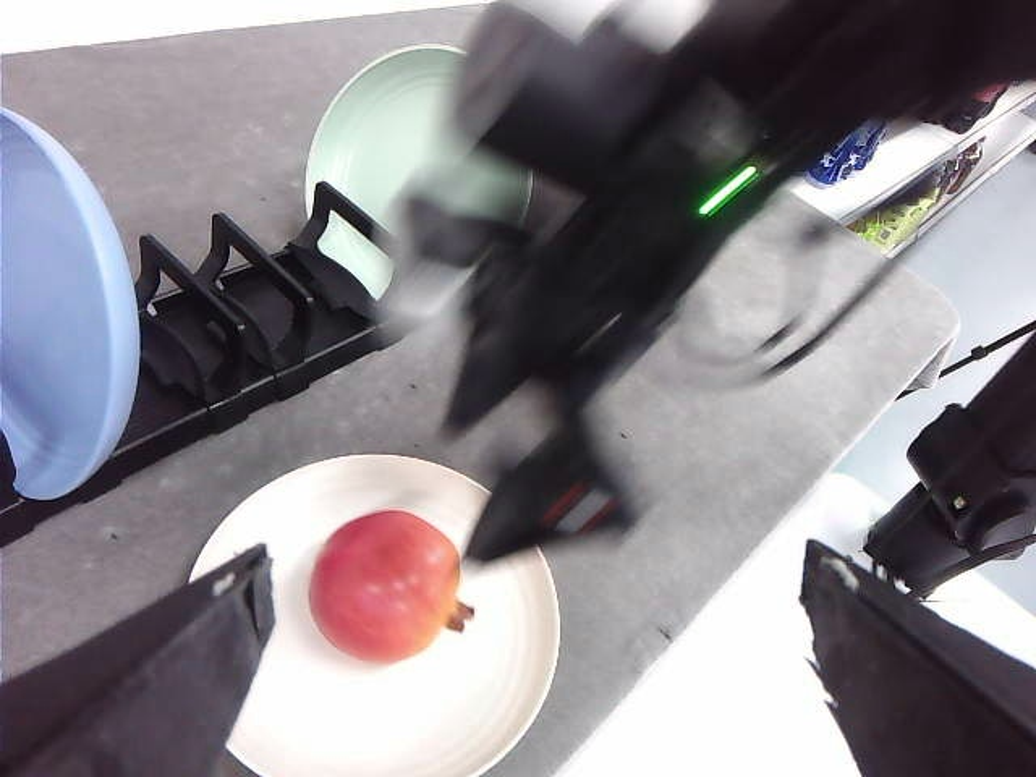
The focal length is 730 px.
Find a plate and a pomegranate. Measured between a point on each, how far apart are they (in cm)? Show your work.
Plate: at (70, 360), depth ≈ 39.4 cm
Pomegranate: at (386, 570), depth ≈ 38.3 cm
Offset in the image plane ≈ 20.2 cm
Depth offset = 39.4 - 38.3 = 1.1 cm
Total distance = √(offset in the image plane² + depth offset²) = √(20.2² + 1.1²) = 20.2 cm
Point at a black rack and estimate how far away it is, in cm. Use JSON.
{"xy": [238, 339], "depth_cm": 45.6}
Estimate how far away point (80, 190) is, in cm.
33.1
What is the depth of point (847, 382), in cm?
71.3
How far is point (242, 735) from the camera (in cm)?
35.8
